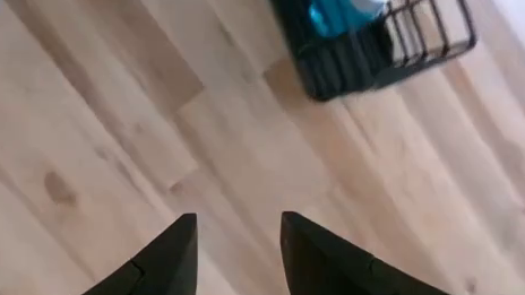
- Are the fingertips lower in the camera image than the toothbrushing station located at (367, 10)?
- Yes.
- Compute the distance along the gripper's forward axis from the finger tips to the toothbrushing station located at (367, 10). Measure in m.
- 0.149 metres.
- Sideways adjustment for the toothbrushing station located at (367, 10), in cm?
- 8.6 centimetres right.
